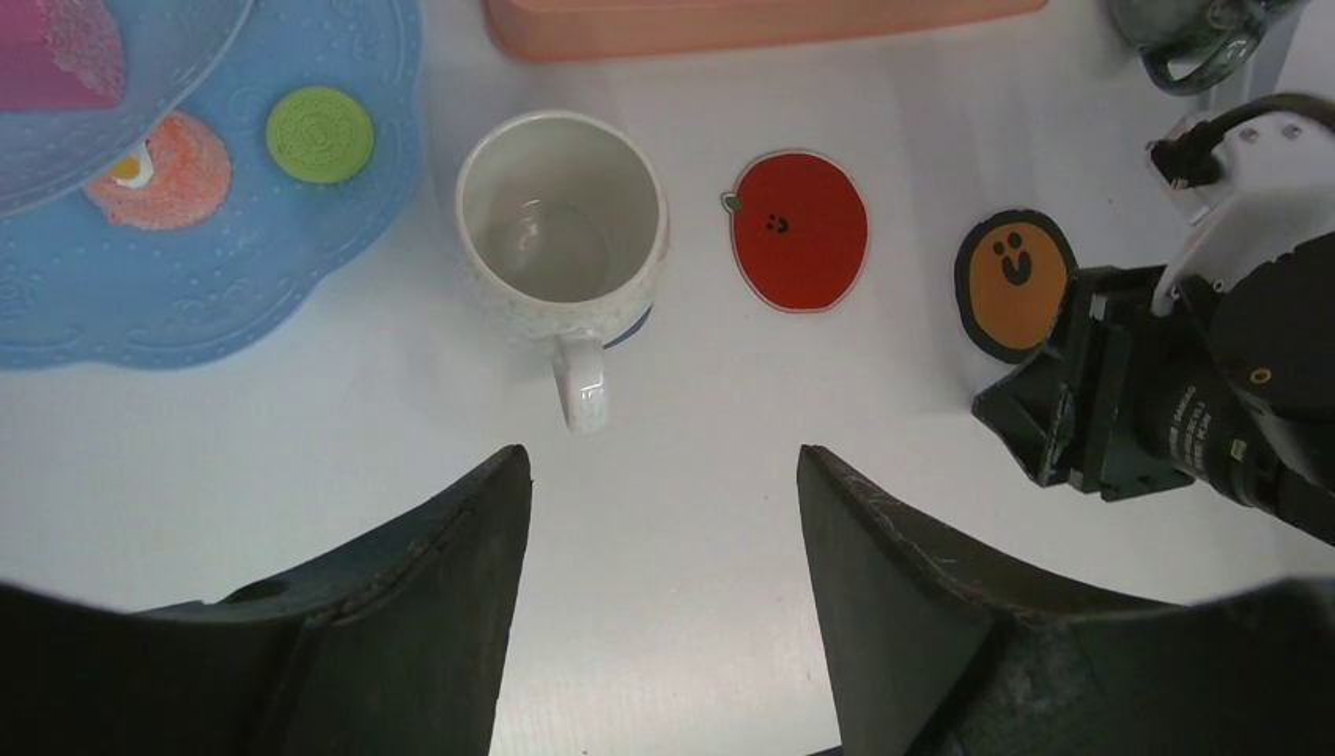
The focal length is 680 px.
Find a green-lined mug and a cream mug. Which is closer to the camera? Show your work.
Green-lined mug: pixel (1194, 40), depth ≈ 37.4 cm
Cream mug: pixel (558, 192), depth ≈ 31.5 cm
Compare the depths: 31.5 < 37.4
Closer to the camera: cream mug
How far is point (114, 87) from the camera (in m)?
0.199
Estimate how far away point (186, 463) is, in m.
0.297
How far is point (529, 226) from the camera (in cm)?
32.9
